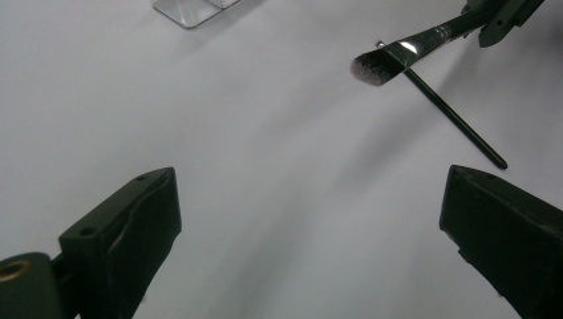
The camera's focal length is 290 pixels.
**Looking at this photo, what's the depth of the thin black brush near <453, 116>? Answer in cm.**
Looks like 22.4cm.

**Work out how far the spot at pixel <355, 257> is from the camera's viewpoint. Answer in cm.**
Depth: 16.9cm.

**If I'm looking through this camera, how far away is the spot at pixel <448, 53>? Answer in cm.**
Somewhere near 26.5cm.

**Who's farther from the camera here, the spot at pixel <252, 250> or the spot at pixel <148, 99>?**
The spot at pixel <148, 99>, it's more distant.

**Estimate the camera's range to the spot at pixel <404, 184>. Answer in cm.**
About 19.5cm from the camera.

